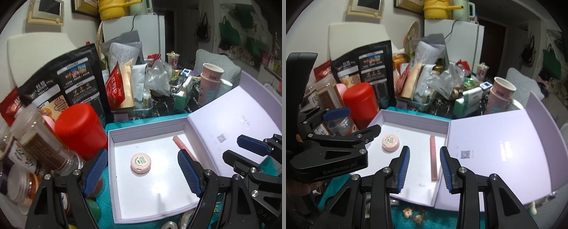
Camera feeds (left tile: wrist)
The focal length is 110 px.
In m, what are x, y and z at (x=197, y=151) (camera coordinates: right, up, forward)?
(0.151, -0.098, 0.256)

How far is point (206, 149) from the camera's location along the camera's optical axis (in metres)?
0.213

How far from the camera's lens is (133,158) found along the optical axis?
9.92 inches

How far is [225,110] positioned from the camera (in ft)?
0.772

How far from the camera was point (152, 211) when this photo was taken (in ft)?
0.550

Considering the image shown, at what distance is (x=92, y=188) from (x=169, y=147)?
9.95 inches

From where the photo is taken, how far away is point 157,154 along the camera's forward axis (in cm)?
27.6

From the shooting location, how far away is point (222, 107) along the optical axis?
24.6cm

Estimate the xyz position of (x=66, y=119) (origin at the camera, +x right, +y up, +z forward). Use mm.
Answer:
(-149, -8, 185)

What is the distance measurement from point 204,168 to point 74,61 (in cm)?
41.8

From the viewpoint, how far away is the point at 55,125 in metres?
0.177

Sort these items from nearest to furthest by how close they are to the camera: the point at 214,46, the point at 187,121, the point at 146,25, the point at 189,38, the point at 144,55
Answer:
the point at 187,121, the point at 146,25, the point at 144,55, the point at 214,46, the point at 189,38

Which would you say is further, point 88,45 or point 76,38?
point 76,38

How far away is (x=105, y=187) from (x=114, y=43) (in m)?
0.538

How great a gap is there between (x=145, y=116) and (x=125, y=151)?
0.152 m

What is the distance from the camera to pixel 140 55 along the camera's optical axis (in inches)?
19.06

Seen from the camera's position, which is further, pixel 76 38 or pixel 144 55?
pixel 144 55

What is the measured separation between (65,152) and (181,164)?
175mm

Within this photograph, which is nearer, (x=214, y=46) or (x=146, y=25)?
(x=146, y=25)

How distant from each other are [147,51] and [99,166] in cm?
95.7

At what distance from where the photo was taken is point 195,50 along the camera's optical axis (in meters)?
2.080

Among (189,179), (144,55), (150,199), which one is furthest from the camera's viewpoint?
(144,55)

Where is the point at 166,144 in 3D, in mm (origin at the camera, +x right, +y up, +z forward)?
(72, -85, 297)
